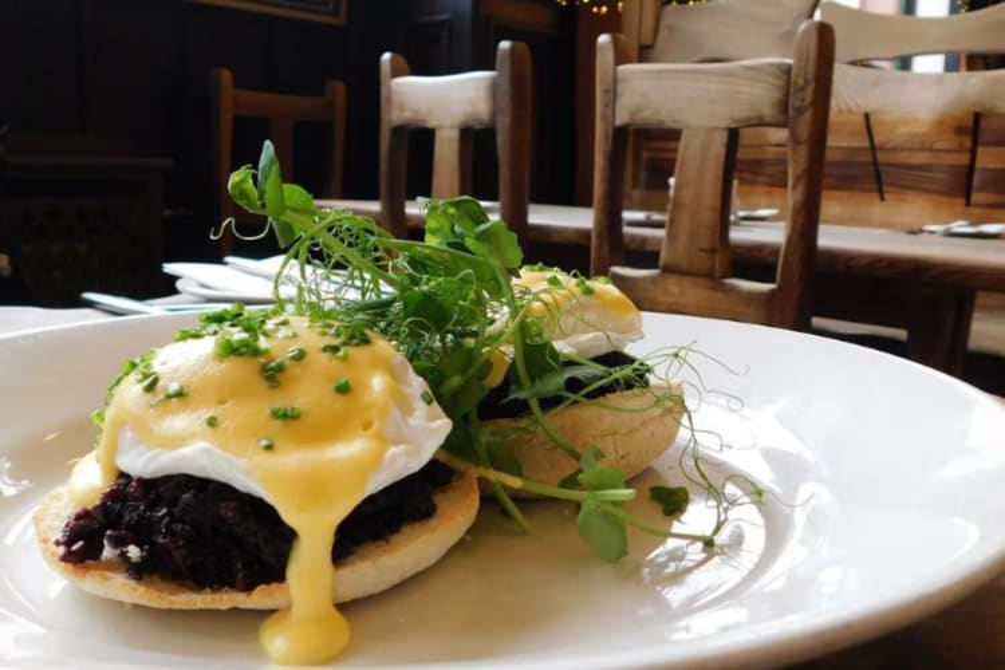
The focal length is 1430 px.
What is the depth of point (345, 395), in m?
0.30
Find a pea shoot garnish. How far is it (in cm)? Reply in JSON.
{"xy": [466, 339], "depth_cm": 36.1}
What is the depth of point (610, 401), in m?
0.38
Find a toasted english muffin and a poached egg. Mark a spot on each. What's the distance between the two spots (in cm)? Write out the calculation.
Toasted english muffin: pixel (347, 574), depth ≈ 29.9 cm
Poached egg: pixel (275, 442), depth ≈ 29.0 cm
Gap across the image ≈ 3.1 cm
Depth gap = 29.9 - 29.0 = 0.9 cm
Straight-line distance = √(gap across the image² + depth gap²) = √(3.1² + 0.9²) = 3.2 cm
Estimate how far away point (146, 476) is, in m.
0.30
